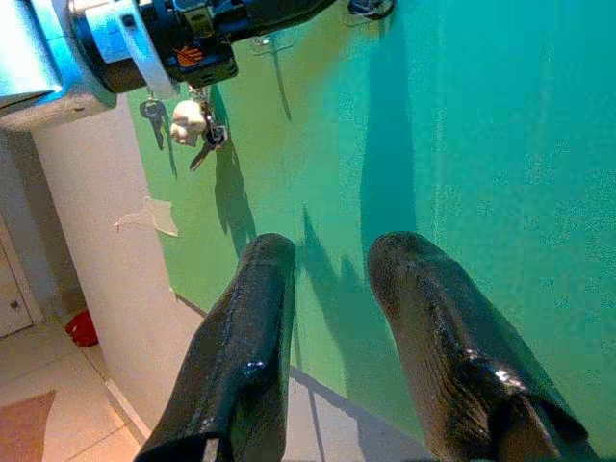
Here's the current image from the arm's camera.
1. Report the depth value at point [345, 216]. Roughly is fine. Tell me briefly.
Close to 251 mm.
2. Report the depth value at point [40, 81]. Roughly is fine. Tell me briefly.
Close to 170 mm.
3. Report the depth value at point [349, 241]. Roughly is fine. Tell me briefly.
Close to 255 mm.
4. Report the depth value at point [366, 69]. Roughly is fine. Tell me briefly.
Close to 207 mm.
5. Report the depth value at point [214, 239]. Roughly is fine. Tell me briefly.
Close to 396 mm.
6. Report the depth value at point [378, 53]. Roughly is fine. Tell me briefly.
Close to 199 mm.
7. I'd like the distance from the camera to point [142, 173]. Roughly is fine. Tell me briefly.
It's about 494 mm away.
